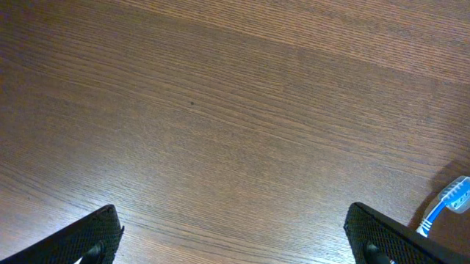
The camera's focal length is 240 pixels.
1. I need to know whether the toothbrush seen at (445, 204) is less than 11 cm from the hand's fingertips. Write 1 for yes and 0 for no.
0
